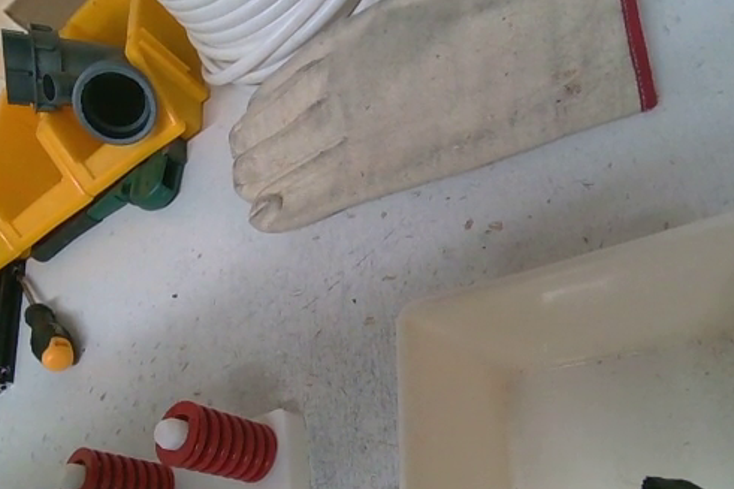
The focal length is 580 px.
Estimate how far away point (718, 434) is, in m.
0.19
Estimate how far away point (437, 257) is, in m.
0.29
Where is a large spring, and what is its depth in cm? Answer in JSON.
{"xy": [204, 440], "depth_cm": 25.4}
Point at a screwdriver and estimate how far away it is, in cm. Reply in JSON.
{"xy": [51, 343], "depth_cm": 45.5}
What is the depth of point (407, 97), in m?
0.31
